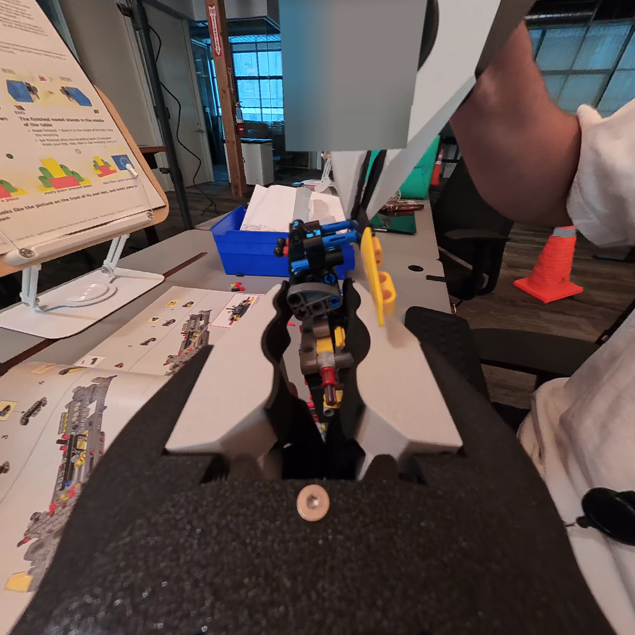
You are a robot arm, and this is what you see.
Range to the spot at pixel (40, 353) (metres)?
0.377 m.

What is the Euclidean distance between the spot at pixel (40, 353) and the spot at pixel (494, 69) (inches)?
23.6 in.

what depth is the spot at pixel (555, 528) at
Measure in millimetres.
50 mm.

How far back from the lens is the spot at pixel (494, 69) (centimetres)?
19.7 cm.

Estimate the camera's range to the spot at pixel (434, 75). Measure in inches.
3.9 in.

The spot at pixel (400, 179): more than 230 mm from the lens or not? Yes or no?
No.

